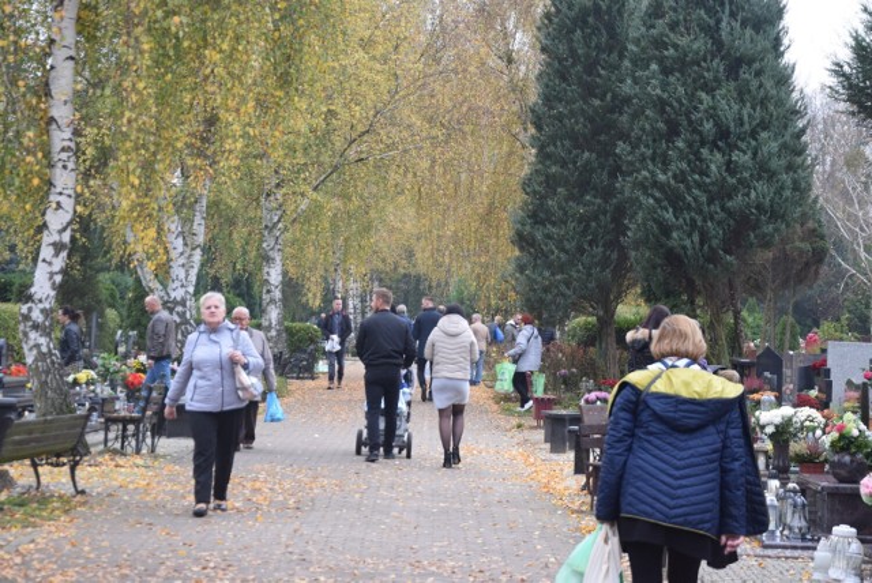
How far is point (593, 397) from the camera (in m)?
15.445
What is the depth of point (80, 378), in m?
18.742
